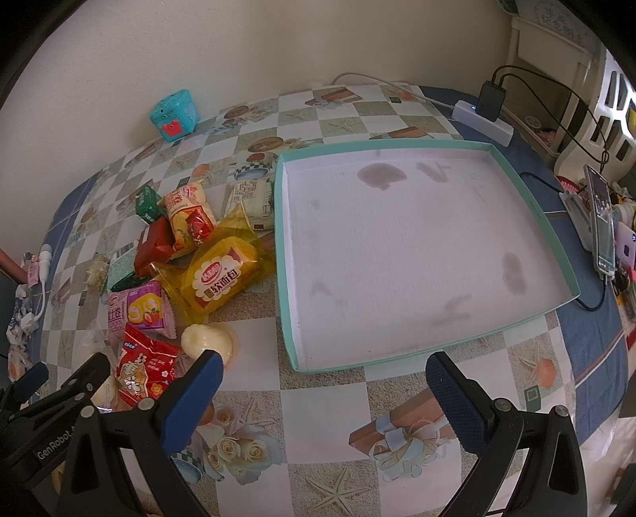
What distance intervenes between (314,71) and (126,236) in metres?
0.459

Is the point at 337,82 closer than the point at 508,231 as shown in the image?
No

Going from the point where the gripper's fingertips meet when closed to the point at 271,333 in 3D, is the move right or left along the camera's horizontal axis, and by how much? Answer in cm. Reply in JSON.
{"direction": "left", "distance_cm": 4.3}

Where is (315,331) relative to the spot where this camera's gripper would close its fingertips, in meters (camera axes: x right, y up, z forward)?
(-0.007, -0.004, 0.062)

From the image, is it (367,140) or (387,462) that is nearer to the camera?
(387,462)

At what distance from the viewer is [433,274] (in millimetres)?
201

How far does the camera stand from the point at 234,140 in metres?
0.328

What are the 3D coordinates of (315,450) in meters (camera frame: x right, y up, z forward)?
(-0.005, -0.127, 0.150)

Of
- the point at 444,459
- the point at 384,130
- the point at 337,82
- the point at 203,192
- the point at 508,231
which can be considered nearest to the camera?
the point at 444,459

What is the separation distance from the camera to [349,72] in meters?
0.364

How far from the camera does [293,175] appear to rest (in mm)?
266

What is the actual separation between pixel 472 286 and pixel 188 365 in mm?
267

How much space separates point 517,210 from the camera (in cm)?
22.3

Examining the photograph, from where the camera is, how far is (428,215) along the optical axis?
0.228m

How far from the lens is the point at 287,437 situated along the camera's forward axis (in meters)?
0.157

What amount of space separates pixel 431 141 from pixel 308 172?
0.524ft

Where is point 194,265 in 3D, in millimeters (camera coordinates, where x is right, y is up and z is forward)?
(-103, 12, 178)

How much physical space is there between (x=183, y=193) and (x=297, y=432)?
26.1 centimetres

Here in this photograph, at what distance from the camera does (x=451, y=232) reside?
0.713 feet

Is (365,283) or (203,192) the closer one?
(365,283)

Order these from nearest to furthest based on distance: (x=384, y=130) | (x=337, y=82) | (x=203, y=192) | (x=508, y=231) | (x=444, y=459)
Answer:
(x=444, y=459)
(x=508, y=231)
(x=203, y=192)
(x=384, y=130)
(x=337, y=82)

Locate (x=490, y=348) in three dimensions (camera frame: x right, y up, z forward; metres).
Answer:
(0.145, -0.059, 0.169)

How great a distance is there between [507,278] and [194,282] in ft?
0.918

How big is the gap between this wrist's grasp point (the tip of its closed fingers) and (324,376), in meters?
0.060

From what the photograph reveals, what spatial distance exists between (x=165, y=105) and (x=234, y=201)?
12.83 inches

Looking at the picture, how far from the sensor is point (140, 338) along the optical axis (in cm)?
16.6

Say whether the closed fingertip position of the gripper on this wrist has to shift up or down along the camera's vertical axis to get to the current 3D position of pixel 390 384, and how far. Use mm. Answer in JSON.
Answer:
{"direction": "down", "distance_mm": 42}
